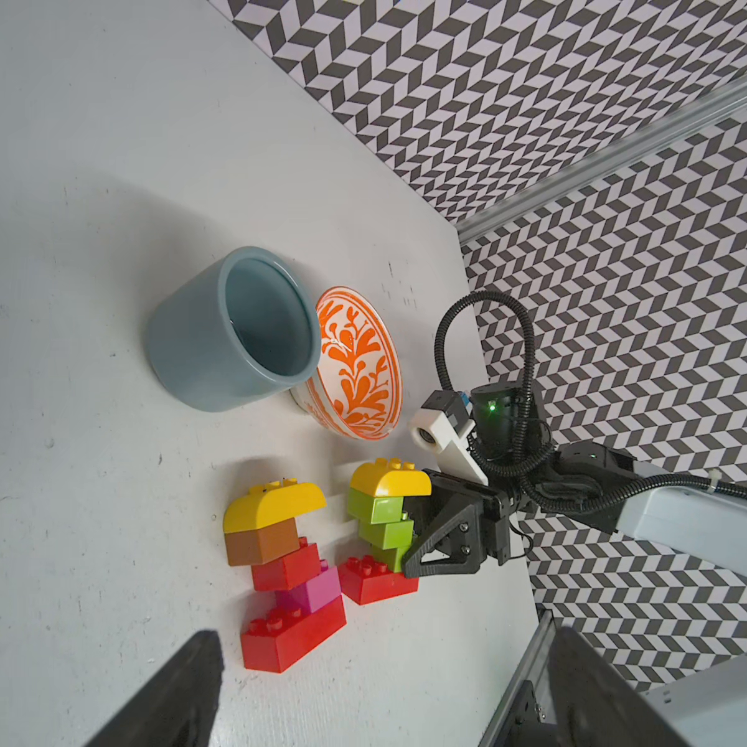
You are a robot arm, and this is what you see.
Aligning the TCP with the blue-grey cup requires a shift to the left.
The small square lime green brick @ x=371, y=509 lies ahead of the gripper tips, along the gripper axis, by nineteen centimetres.
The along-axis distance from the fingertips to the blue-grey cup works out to twenty-one centimetres.
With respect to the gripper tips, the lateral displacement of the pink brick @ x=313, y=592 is three centimetres left.
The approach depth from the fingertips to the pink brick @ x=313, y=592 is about thirteen centimetres.
